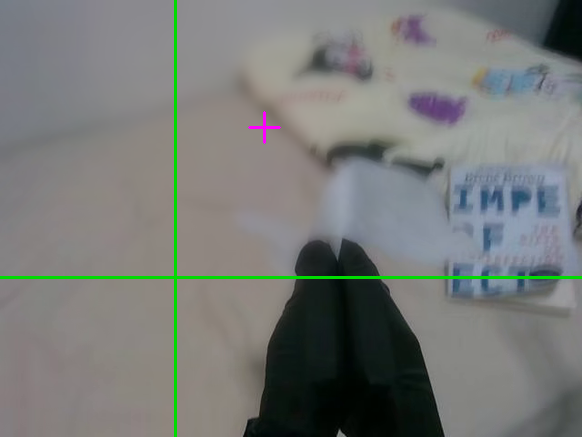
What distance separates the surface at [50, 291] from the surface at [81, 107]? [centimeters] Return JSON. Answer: {"value_cm": 48.0}
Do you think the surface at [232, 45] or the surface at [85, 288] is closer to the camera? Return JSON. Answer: {"value": "surface at [85, 288]"}
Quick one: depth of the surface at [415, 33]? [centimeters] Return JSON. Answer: {"value_cm": 93.4}
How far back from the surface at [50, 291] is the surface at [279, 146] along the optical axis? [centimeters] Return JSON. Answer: {"value_cm": 21.6}
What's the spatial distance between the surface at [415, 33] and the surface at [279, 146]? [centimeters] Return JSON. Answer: {"value_cm": 50.9}
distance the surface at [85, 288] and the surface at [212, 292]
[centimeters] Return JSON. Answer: {"value_cm": 18.1}
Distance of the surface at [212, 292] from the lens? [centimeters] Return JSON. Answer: {"value_cm": 50.4}
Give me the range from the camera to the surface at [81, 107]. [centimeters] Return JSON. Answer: {"value_cm": 82.3}
